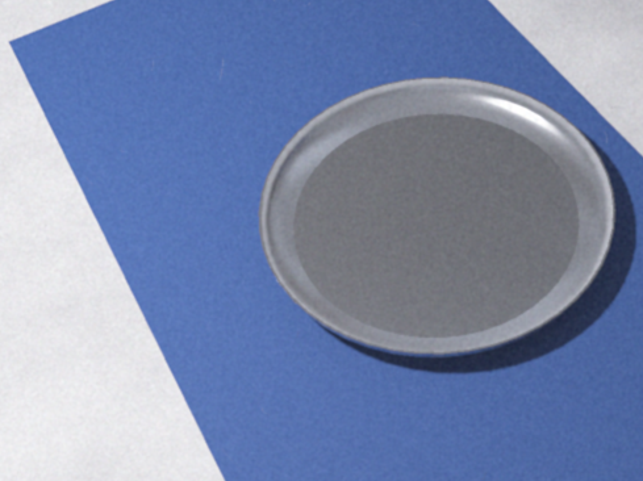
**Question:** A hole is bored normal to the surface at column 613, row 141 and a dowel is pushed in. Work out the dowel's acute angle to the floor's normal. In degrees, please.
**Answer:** 0

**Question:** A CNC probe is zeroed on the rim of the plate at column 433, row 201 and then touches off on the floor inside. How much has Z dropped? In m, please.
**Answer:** 0.012

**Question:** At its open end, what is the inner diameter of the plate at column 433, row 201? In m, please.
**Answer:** 0.177

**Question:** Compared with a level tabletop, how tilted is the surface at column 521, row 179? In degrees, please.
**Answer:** 0

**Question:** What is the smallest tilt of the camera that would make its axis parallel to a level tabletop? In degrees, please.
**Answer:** 52

